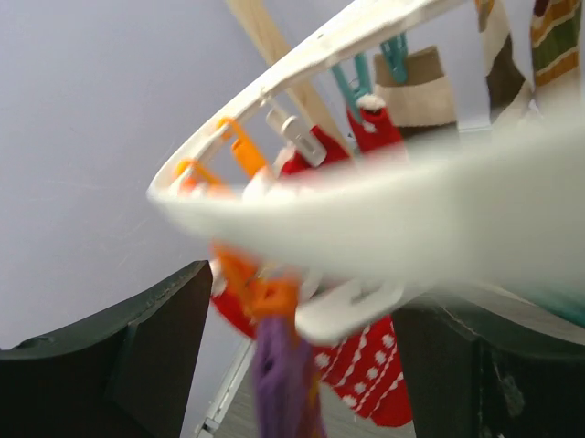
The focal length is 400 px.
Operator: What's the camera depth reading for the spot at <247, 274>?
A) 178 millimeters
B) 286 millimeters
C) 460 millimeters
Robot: A) 178 millimeters
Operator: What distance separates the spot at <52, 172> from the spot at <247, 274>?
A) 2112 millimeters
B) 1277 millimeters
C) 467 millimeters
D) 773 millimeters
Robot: C) 467 millimeters
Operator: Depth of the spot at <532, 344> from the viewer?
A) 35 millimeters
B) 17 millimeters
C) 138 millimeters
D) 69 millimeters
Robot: D) 69 millimeters
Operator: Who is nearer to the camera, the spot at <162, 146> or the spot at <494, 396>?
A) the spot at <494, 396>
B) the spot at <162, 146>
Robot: A) the spot at <494, 396>
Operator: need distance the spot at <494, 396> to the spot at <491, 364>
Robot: 5 millimeters
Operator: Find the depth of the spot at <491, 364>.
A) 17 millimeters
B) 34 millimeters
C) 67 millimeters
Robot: C) 67 millimeters
